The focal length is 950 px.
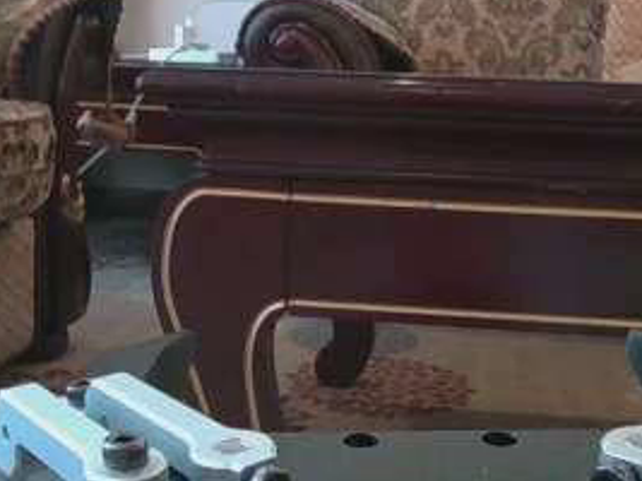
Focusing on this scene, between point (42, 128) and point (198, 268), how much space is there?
62.7cm

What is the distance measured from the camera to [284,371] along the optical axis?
1623 mm

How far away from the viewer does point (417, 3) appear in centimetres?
252.4

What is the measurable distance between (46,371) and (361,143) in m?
0.959

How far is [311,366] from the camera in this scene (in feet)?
5.425

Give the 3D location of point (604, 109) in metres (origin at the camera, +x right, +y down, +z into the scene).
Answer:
(0.222, -0.103, 0.726)

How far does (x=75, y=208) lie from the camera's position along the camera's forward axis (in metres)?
1.637

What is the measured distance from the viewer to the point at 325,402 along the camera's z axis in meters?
1.500

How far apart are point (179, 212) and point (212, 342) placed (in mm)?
118

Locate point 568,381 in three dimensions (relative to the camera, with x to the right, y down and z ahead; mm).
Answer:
(417, 234, 1613)

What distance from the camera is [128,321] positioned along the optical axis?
1882 millimetres

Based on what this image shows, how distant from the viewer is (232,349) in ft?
2.779

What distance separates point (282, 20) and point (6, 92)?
0.733 m

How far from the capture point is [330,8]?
1.991m

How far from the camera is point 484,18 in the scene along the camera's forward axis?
8.185ft

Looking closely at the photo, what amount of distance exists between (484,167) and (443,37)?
181.3 centimetres

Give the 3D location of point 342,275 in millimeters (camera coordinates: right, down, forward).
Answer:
(19, 28, 816)

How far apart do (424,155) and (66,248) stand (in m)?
0.992
